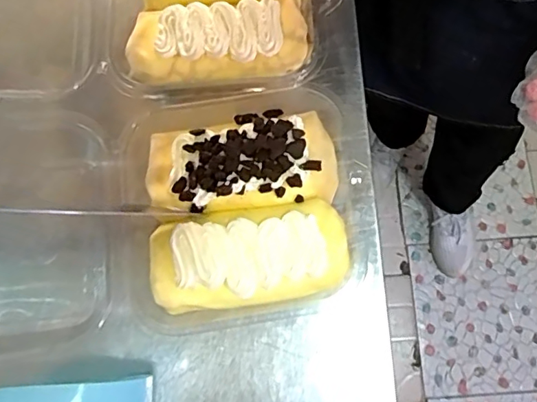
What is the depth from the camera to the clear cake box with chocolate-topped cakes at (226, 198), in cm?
31.2
